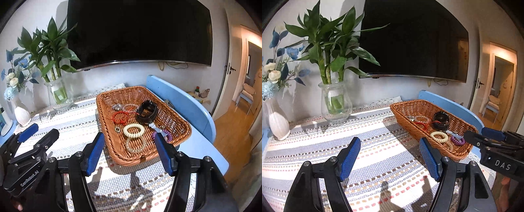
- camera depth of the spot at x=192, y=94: 76.2 cm
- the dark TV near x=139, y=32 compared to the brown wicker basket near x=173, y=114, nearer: the brown wicker basket
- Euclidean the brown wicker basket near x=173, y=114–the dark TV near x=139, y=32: 34.7 cm
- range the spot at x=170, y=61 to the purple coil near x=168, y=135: 38.9 cm
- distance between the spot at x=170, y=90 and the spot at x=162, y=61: 17.1 cm
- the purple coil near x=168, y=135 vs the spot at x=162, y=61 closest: the purple coil near x=168, y=135
